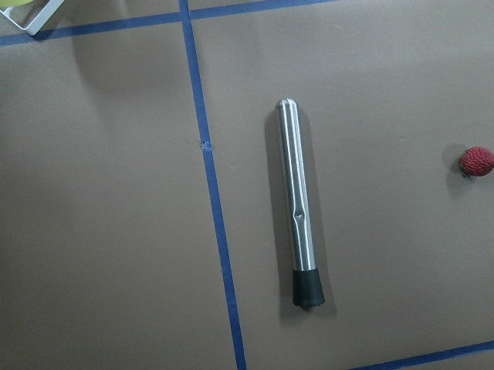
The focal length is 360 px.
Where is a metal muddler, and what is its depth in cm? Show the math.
Position in the image: (307, 289)
Opposite edges: (280, 100), (309, 306)
Size in the image = √((309 − 280)² + (306 − 100)²) = 208 px
Physical size ≈ 20.6 cm
Depth = focal length × physical size / size in the image = 360 × 20.6 / 208 = 35.7 cm
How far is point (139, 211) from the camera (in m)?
0.365
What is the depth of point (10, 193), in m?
0.357
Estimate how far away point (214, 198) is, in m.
0.370
